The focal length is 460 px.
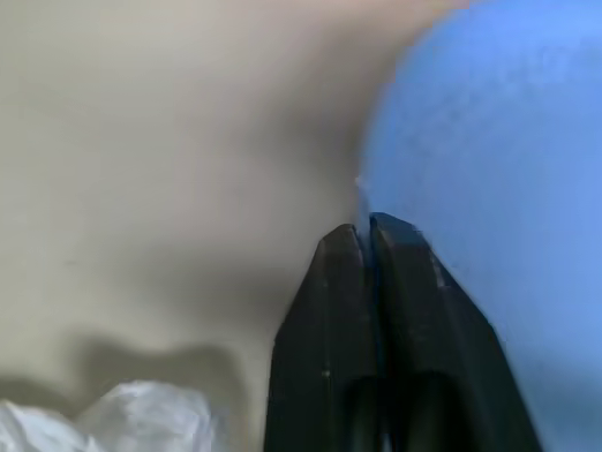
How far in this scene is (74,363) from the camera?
115 mm

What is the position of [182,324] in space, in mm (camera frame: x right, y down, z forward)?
(-31, 26, 120)

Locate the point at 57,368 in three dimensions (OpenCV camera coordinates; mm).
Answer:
(-60, 35, 114)

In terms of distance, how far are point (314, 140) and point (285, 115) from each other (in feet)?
0.042

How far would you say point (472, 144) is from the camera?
129 millimetres

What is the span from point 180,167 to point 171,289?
0.120 ft

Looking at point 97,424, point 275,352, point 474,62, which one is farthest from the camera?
point 474,62

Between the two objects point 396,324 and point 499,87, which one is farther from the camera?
point 499,87

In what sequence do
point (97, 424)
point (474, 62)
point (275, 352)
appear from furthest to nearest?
point (474, 62), point (97, 424), point (275, 352)

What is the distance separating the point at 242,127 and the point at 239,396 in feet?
0.255

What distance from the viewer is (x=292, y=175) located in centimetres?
13.5

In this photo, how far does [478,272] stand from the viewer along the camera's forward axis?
0.114 meters

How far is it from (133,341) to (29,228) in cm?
4.3

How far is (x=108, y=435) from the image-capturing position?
9.9cm

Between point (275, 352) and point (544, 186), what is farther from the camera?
point (544, 186)

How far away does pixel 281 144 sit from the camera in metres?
0.139

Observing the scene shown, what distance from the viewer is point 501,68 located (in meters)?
0.137

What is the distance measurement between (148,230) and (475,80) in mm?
107

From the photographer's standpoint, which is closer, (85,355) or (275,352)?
(275,352)

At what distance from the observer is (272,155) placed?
5.42 inches

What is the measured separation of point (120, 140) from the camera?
13.7 cm

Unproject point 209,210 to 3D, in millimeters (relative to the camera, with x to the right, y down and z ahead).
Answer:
(-26, -5, 131)

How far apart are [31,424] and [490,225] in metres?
0.115
